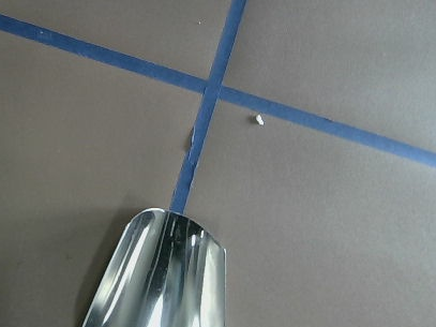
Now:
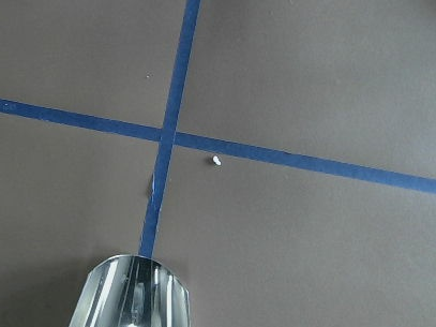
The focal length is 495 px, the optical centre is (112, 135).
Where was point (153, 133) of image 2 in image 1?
[198, 84]
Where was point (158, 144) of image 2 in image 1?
[201, 96]
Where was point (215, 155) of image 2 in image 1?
[259, 115]
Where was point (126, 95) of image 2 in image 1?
[175, 40]
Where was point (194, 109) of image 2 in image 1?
[243, 64]
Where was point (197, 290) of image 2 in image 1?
[225, 250]
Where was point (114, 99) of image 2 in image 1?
[161, 42]
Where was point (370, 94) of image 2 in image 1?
[410, 70]
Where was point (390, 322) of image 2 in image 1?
[399, 292]
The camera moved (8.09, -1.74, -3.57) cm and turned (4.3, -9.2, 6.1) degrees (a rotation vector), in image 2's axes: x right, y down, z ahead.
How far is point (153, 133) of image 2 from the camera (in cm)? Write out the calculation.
In image 1: (198, 84)
Lens distortion: small
With the camera's turn undone = (198, 84) rotated by (-4.3, 9.2, -6.1) degrees = (278, 107)
Parallax in x = 278 − 153 = 125 px
Pixels from centre = 278 − 112 = 166 px
Depth = (focal length × move right − pixels from centre × move ahead) ÷ parallax = (495 × 8.09 − 166 × (-3.57)) ÷ 125 = (4004.55 − (-592.62)) ÷ 125 = 4597.17 ÷ 125 = 36.8 cm
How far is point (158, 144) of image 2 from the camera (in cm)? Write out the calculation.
In image 1: (201, 96)
Lens distortion: small
With the camera's turn undone = (201, 96) rotated by (-4.3, 9.2, -6.1) degrees = (283, 118)
Parallax in x = 283 − 158 = 125 px
Pixels from centre = 283 − 112 = 171 px
Depth = (focal length × move right − pixels from centre × move ahead) ÷ parallax = (495 × 8.09 − 171 × (-3.57)) ÷ 125 = (4004.55 − (-610.47)) ÷ 125 = 4615.02 ÷ 125 = 36.9 cm
